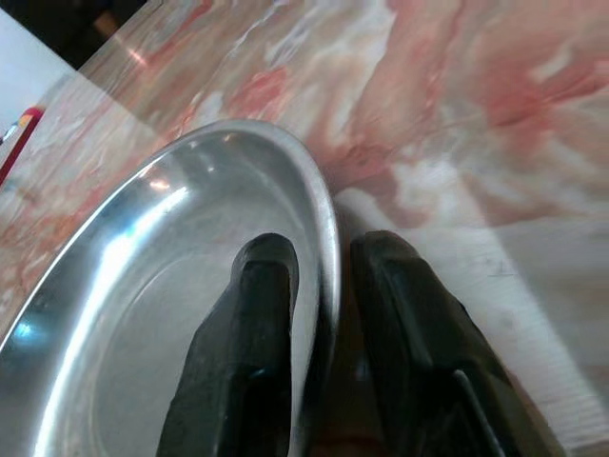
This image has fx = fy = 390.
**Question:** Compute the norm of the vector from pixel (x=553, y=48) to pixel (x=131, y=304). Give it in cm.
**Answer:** 21.2 cm or so.

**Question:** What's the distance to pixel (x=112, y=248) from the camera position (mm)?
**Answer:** Approximately 208 mm.

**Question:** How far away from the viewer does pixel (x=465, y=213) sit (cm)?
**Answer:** 11.7 cm.

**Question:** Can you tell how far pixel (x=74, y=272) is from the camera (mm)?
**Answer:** Depth: 206 mm.

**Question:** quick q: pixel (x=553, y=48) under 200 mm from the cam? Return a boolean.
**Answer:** true

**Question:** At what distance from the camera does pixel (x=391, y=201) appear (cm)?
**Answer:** Close to 13.6 cm.

